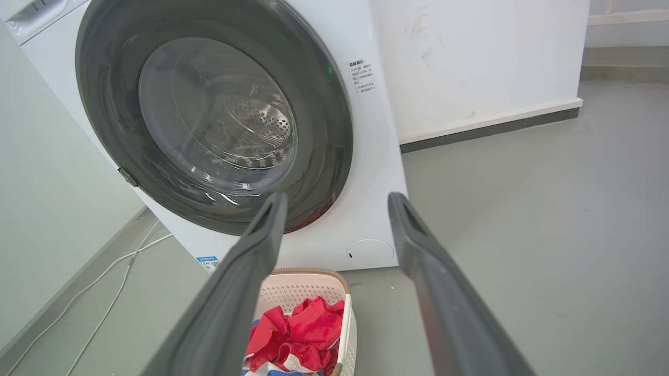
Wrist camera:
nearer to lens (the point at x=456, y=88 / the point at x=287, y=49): the point at x=287, y=49
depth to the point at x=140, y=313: 84.6 cm
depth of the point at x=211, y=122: 51.4 cm
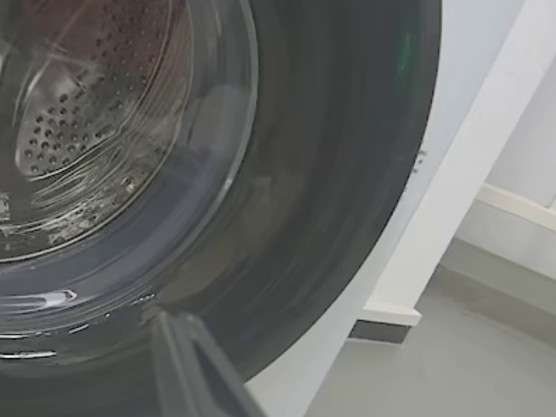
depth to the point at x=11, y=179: 47.3 cm
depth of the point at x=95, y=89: 47.1 cm
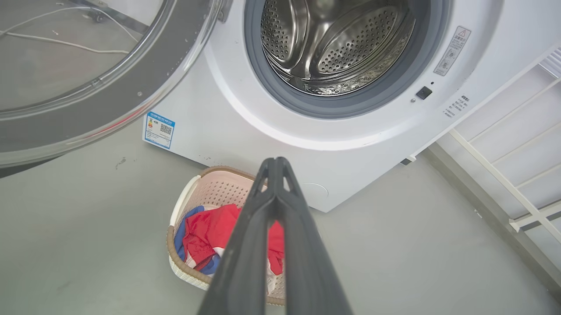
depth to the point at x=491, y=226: 132.7 cm
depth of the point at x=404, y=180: 119.3 cm
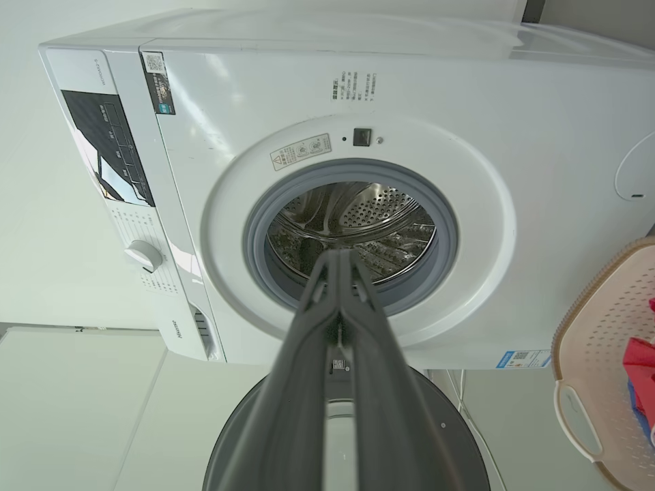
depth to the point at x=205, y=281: 57.2 cm
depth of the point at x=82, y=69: 36.6 cm
